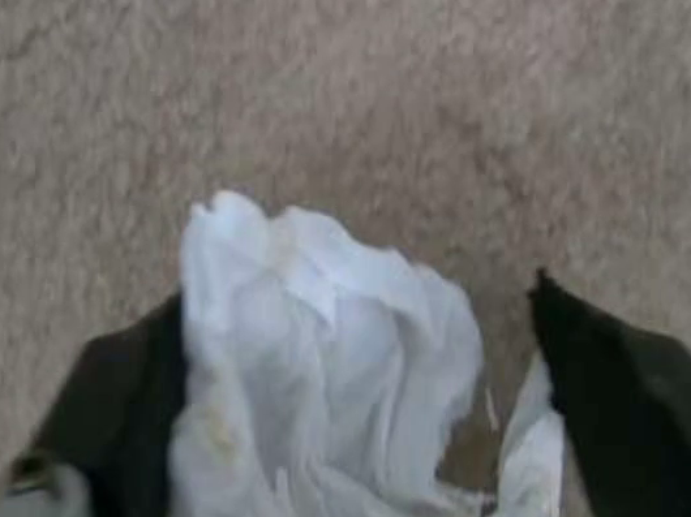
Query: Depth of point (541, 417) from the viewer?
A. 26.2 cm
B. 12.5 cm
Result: B.
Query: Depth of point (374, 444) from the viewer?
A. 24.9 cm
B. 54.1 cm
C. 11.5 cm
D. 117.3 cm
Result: C.
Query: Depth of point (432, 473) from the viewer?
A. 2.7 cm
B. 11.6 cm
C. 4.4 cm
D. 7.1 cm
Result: B.
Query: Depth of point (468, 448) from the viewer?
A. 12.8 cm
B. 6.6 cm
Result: A.
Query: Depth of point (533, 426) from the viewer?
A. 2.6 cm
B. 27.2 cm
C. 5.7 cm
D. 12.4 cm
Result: D.
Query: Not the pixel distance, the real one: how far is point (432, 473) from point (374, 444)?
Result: 1.1 cm
